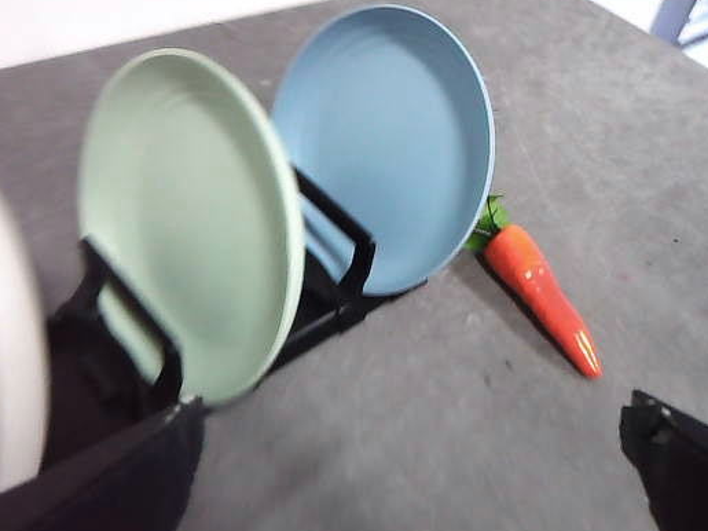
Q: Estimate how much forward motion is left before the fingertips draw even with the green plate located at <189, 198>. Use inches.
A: Approx. 10.5 inches.
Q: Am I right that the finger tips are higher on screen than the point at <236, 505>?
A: Yes.
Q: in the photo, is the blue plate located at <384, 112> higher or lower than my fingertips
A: Higher.
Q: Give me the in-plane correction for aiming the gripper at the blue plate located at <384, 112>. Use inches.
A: Left by 0.9 inches / up by 1.3 inches.
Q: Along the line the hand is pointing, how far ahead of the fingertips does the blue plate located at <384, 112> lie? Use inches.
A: Approx. 14.1 inches.
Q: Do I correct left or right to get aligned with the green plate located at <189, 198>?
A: Left.
